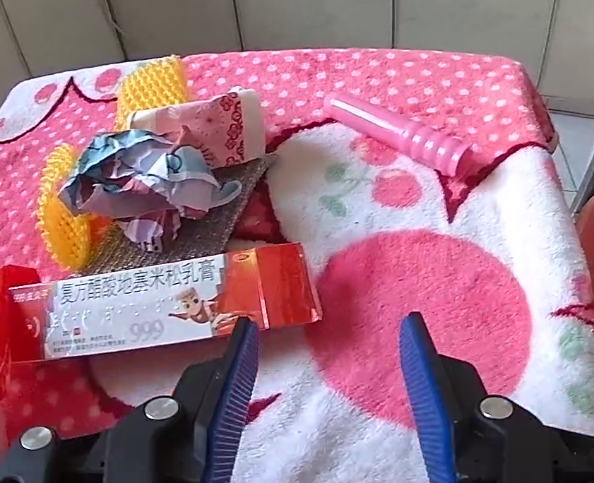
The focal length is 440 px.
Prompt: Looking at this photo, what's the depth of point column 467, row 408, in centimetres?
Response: I'd estimate 8 centimetres.

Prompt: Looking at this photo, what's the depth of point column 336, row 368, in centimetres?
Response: I'd estimate 19 centimetres.

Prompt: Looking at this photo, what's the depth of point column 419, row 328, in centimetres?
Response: I'd estimate 11 centimetres.

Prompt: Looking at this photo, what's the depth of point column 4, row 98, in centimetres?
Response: I'd estimate 74 centimetres.

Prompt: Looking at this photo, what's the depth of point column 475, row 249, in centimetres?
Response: I'd estimate 22 centimetres.

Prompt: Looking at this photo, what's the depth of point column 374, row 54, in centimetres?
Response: I'd estimate 33 centimetres.

